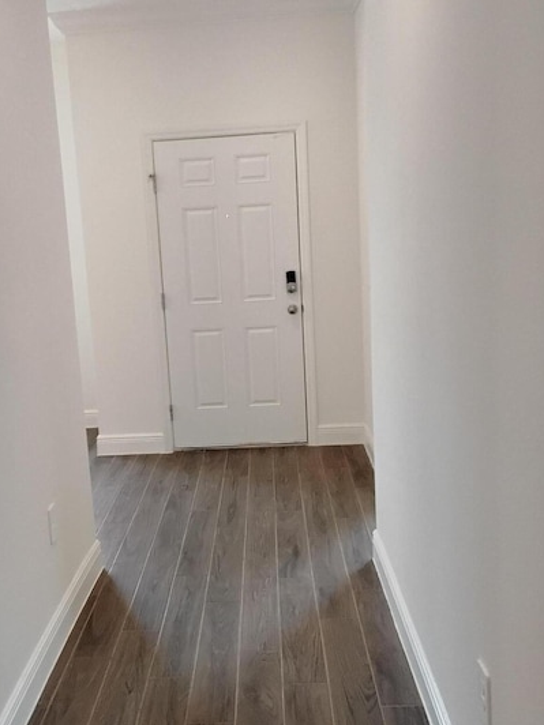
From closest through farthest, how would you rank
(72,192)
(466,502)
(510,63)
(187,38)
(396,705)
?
(510,63) → (466,502) → (396,705) → (187,38) → (72,192)

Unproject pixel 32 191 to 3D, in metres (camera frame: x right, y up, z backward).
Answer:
(-0.82, 0.58, -2.81)

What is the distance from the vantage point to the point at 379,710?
240 centimetres

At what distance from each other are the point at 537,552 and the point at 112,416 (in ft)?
14.2

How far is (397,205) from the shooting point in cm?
263

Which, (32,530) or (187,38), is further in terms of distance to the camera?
(187,38)

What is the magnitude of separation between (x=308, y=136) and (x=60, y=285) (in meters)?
2.48

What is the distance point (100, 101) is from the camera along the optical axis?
510 centimetres

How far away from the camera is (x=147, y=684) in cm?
259

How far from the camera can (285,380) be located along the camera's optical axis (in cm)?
540

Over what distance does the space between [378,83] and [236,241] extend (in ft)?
7.90

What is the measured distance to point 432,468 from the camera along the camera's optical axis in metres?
2.22

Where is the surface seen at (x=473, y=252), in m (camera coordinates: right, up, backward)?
(0.40, 0.22, -1.70)

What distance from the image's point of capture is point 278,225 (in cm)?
524

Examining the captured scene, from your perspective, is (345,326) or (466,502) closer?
(466,502)

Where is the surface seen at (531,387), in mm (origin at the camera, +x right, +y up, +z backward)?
(407, -40, -1355)

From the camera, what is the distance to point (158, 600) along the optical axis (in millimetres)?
3207

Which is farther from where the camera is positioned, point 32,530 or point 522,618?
point 32,530

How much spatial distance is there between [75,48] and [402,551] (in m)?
3.74

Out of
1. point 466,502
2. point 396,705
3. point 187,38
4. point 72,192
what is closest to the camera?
point 466,502

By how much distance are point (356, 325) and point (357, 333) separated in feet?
0.17

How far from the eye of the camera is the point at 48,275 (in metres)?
2.96

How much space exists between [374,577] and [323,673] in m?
0.76
